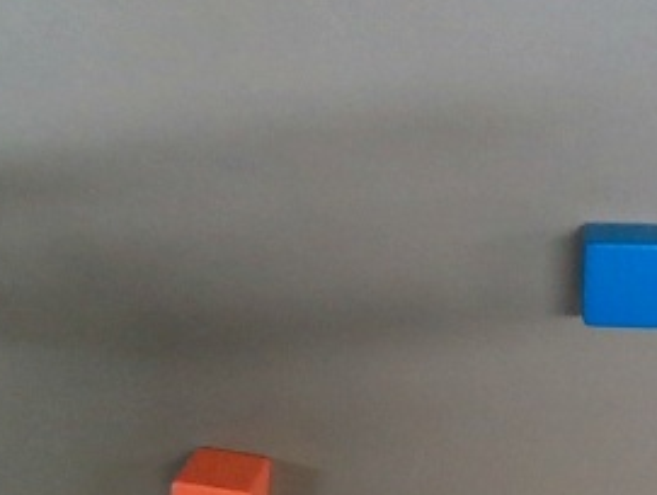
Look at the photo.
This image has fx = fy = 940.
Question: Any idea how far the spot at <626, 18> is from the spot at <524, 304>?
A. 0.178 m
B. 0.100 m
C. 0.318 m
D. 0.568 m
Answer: A

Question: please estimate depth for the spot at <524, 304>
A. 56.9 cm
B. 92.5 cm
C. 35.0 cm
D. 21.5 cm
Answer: A

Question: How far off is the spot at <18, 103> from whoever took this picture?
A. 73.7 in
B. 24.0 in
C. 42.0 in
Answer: B

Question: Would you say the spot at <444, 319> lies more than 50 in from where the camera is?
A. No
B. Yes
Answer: A

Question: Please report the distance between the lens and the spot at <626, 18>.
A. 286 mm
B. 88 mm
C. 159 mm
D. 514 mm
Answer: D

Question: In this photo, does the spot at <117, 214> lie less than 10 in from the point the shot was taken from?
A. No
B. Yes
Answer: A

